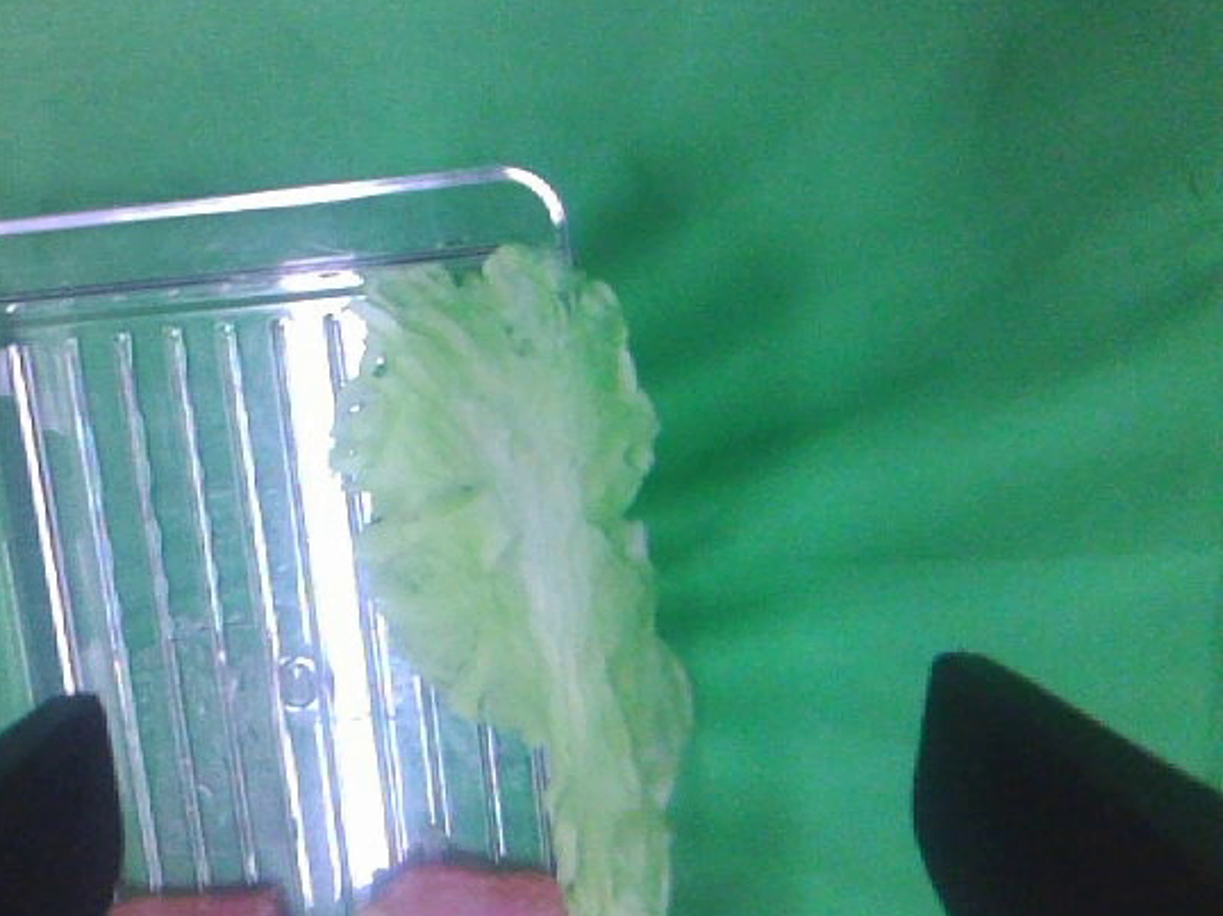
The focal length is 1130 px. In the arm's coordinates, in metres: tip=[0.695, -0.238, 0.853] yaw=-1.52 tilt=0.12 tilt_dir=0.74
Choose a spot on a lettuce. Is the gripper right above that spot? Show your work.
Lettuce: pixel (492, 423)
Where the gripper would land: (519, 540)
Gap right in the image ≈ -0.005 m
Gap up in the image ≈ 0.020 m
Image right, in the arm's axes = (cos(yaw), sin(yaw)) = (cos(-1.52), sin(-1.52)) = (0.051, -0.999)
Image up, in the arm's axes = (-sin(yaw), cos(yaw)) = (0.999, 0.051)
Move = gap right · image right + gap up · image up = -0.005 · (0.051, -0.999) + 0.020 · (0.999, 0.051) = (0.020, 0.006) m
Target = tip + move = (0.695, -0.238) + (0.020, 0.006) = (0.715, -0.232) m
Length of the move = √(0.020² + 0.006²) = 0.021 m
Lined up (within 0.02 m)? 0.021 ≥ 0.02, so no
